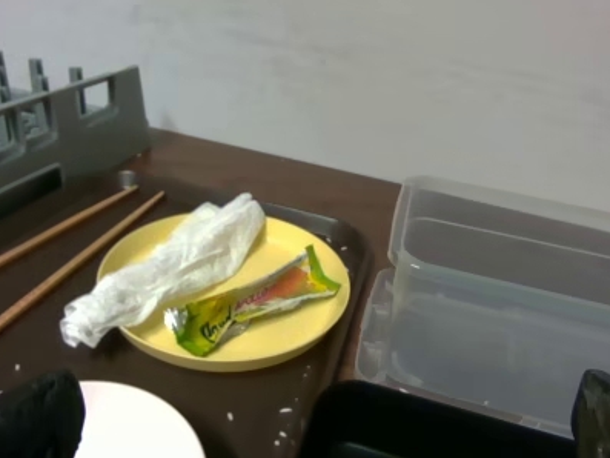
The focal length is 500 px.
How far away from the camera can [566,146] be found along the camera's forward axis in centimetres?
54.3

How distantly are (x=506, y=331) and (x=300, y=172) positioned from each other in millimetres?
339

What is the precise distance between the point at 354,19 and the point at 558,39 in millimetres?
216

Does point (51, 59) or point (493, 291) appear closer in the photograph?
point (493, 291)

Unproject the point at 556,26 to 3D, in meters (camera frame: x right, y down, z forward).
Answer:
(0.257, -0.206, 0.498)

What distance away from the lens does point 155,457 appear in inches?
9.17

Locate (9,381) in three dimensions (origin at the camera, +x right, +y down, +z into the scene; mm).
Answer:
(-172, 90, 295)

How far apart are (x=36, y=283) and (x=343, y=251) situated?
25.1 centimetres

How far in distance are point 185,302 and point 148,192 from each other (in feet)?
0.61

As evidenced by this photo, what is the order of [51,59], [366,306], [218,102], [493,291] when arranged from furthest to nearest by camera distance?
[51,59]
[218,102]
[366,306]
[493,291]

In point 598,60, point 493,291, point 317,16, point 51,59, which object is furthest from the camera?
point 51,59

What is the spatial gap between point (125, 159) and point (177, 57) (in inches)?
6.02

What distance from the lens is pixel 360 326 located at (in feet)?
1.22

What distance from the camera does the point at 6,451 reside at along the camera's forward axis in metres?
0.08

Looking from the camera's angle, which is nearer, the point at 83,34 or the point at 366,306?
the point at 366,306

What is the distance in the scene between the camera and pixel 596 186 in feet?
1.81

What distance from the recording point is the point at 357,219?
1.725 ft

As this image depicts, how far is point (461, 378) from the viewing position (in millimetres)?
320

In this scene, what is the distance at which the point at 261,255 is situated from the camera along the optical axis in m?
0.43

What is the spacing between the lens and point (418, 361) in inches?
12.87

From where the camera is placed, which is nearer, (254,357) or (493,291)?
(254,357)

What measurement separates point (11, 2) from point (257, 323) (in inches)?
23.46

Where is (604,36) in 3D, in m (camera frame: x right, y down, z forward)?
(0.302, -0.194, 0.489)
